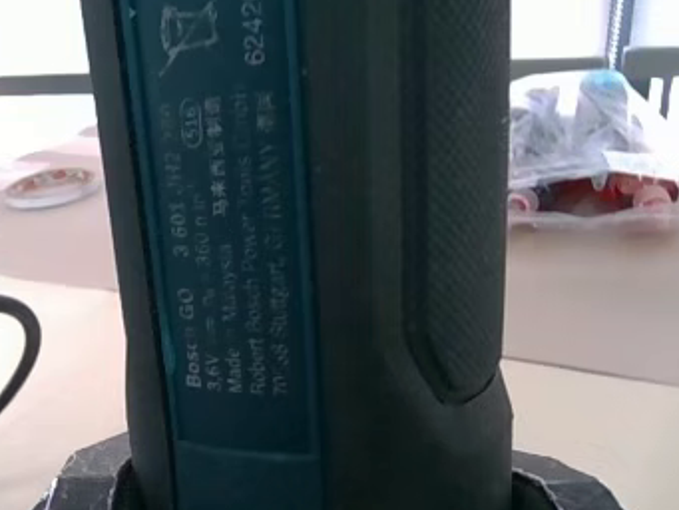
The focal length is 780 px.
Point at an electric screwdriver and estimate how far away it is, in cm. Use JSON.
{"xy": [299, 56], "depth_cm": 5.8}
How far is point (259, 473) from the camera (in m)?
0.066
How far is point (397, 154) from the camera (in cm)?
6.0
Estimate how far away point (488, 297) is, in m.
0.067
